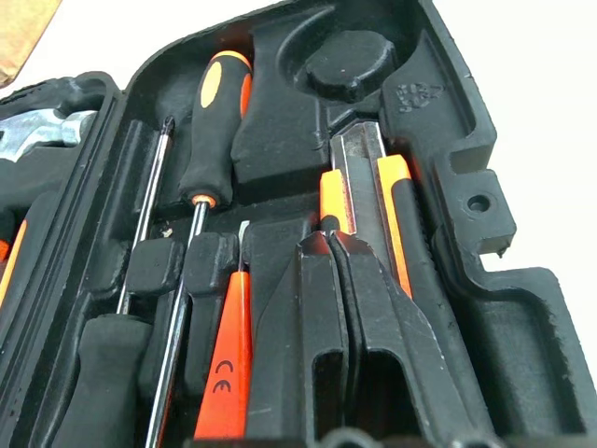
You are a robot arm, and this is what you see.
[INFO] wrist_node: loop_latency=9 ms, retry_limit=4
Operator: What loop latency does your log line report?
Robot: The log line reports a loop latency of 9 ms.
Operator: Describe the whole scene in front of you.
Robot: An open black moulded case holds several hand tools, many with orange and black handles, each resting in a shaped slot. Dark gripper jaws reach in over the tools from the bottom of the view. The case sits on a white surface, and part of a brown object shows in the top left corner.
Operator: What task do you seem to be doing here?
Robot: Handling tools in a toolbox
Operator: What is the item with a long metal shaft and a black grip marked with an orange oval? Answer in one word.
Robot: Screwdriver
Operator: Estimate the distance between the camera and the spot at pixel (212, 187). Report lengths in mm. Answer in JSON.
Robot: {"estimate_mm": 134}
Operator: Which one is farther, camera-wise: the spot at pixel (76, 346) or the spot at pixel (80, 95)? Answer in JSON.
Robot: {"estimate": "spot at pixel (80, 95)"}
Operator: which is nearer, the orange tester pen at (230, 362) or the spot at (358, 175)
Answer in JSON.
Robot: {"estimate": "orange tester pen"}
